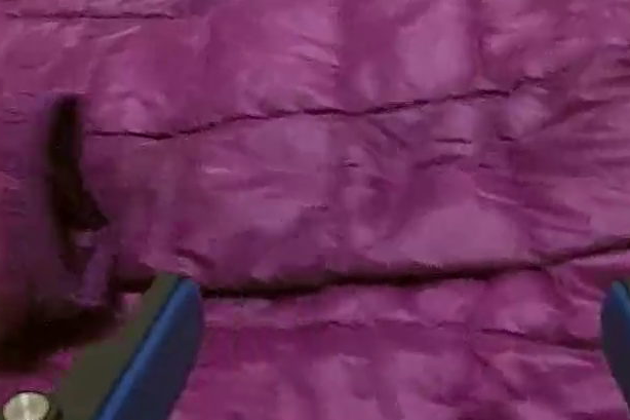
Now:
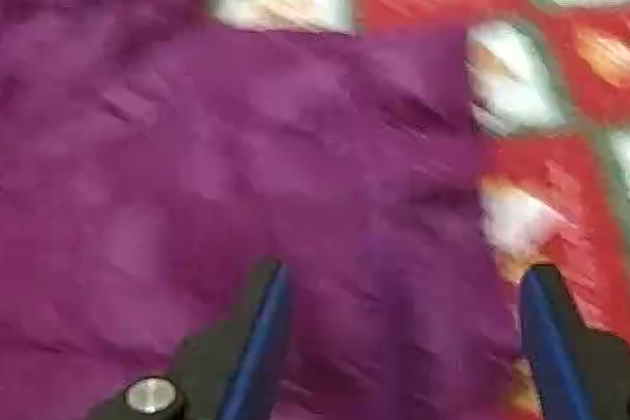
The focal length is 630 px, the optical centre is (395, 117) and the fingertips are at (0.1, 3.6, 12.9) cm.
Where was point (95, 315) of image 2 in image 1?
[317, 114]
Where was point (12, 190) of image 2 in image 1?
[232, 7]
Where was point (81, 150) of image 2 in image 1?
out of view
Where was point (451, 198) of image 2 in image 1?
out of view
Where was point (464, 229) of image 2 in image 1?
out of view
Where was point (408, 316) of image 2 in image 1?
[629, 146]
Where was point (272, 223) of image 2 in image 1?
[509, 55]
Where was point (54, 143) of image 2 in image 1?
out of view
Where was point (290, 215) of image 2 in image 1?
[526, 51]
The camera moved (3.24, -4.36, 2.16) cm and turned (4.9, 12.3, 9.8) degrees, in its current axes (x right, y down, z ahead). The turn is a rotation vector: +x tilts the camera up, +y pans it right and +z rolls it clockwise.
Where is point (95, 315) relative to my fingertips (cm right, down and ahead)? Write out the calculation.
Match in image 1: (317, 114)
Lens distortion: too large to triangulate
Depth by eye ~ 20.1 cm
Right of the camera ~ -10.8 cm
Down from the camera ~ 7.1 cm
From the fingertips = (right, down, depth) - fingertips = (-10.8, 7.1, 20.1) - (0.1, 3.6, 12.9) = (-10.9, 3.5, 7.2) cm
Would closing now pinch that exact spot? no
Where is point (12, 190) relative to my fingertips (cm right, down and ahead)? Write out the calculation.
Match in image 1: (232, 7)
Lens distortion: too large to triangulate
Depth by eye ~ 26.1 cm
Right of the camera ~ -18.4 cm
Down from the camera ~ 3.5 cm
From the fingertips = (right, down, depth) - fingertips = (-18.4, 3.5, 26.1) - (0.1, 3.6, 12.9) = (-18.5, -0.1, 13.2) cm
Would closing now pinch that exact spot? no
